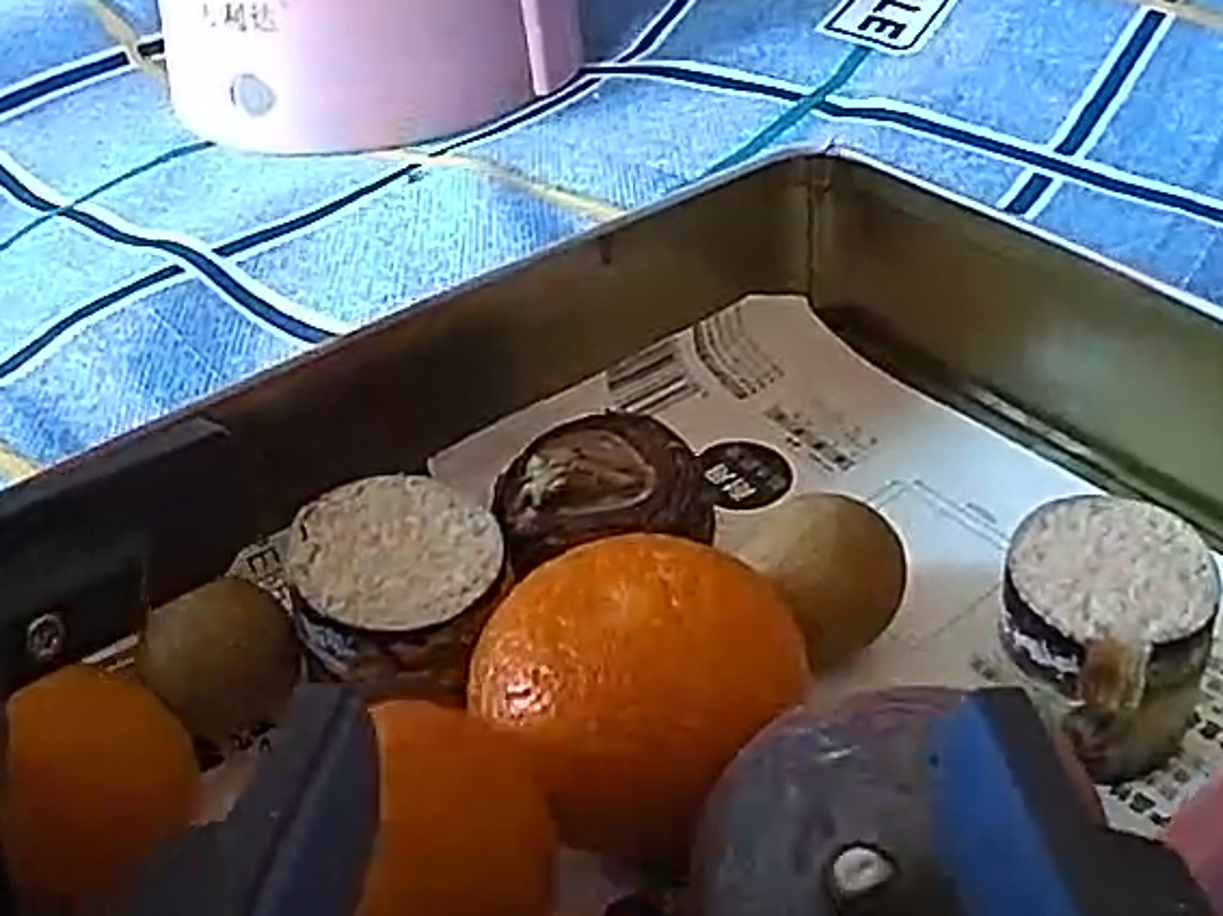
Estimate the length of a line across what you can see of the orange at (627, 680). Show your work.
Actual size ≈ 4.0 cm
Opposite edges: (546, 792), (721, 553)
Size in the image = √((721 - 546)² + (792 - 553)²) = 296 px
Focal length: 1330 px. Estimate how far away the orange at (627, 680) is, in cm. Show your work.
Distance from the camera = focal length × actual size / size in the image = 1330 × 4.0 / 296 = 18.0 cm
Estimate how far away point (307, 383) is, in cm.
21.1
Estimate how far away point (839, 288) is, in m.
0.281
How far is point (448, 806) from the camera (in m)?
0.155
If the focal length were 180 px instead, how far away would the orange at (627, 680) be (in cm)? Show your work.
Distance from the camera = focal length × actual size / size in the image = 180 × 4.0 / 296 = 2.4 cm
